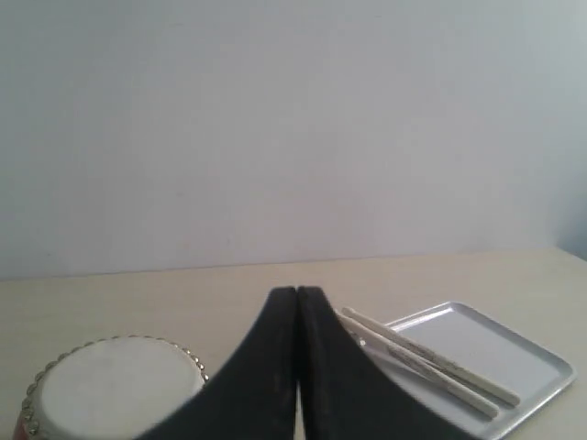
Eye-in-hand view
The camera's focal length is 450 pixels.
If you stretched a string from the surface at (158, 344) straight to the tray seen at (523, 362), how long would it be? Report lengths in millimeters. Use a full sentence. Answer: Measured in 3D, the distance from the surface at (158, 344) to the tray seen at (523, 362) is 481 millimeters.
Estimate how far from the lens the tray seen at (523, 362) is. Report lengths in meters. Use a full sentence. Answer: The depth of the tray seen at (523, 362) is 0.60 meters.
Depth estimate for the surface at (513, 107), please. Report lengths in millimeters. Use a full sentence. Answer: The distance between the lens and the surface at (513, 107) is 838 millimeters.
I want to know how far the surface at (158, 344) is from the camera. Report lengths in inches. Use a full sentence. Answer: The surface at (158, 344) appears at a camera distance of 14 inches.
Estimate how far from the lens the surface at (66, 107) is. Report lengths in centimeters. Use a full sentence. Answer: The distance from the camera to the surface at (66, 107) is 57 centimeters.
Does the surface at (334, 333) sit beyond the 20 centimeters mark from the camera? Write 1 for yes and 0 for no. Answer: 0
